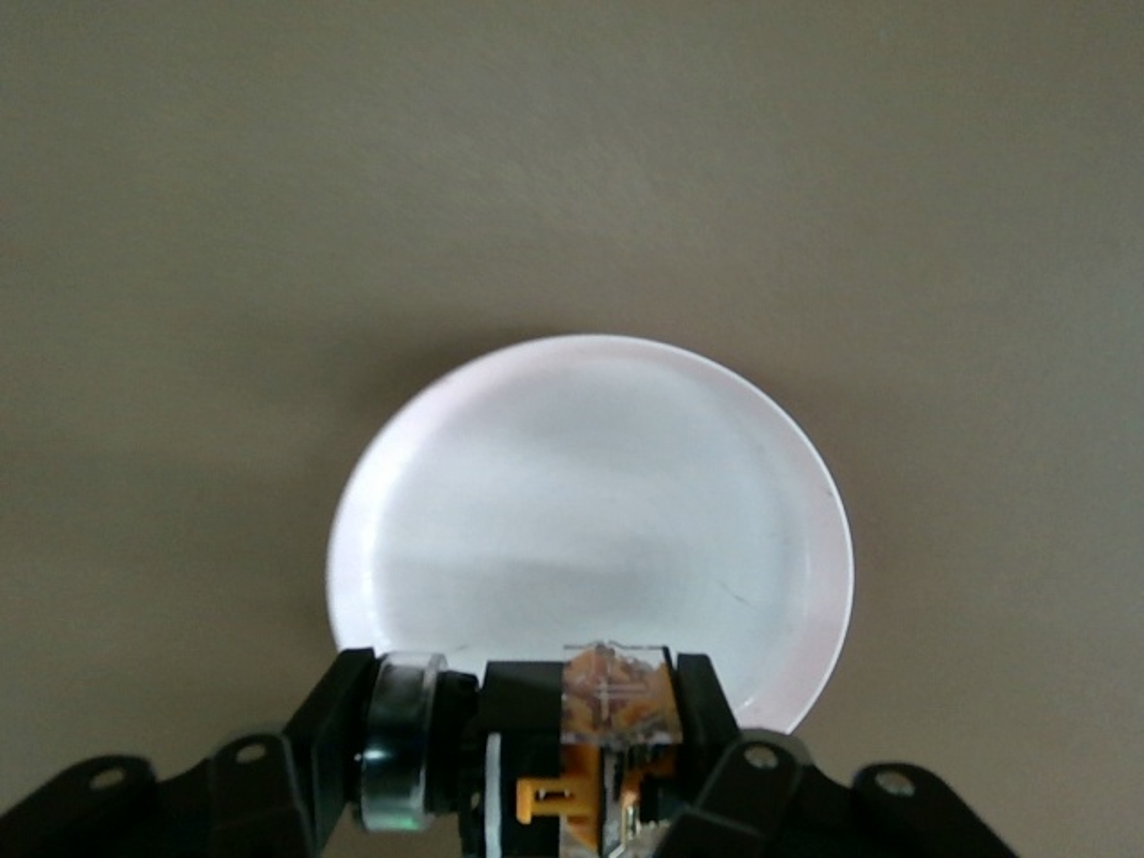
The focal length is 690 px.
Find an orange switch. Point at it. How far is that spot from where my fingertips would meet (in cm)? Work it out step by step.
Where the fingertips would meet: pixel (530, 684), depth: about 16.4 cm
Orange switch: pixel (615, 715), depth: about 13.3 cm
Forward = object depth - fingertip depth = 13.3 - 16.4 = -3.1 cm
Right of the fingertips: about 1.8 cm
Down from the fingertips: about -0.5 cm
Straight-line distance = sqrt(forward^2 + right^2 + down^2) = sqrt((-3.1)^2 + 1.8^2 + (-0.5)^2) = 3.6 cm
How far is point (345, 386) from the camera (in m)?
0.244
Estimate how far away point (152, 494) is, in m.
0.252
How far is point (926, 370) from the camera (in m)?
0.245
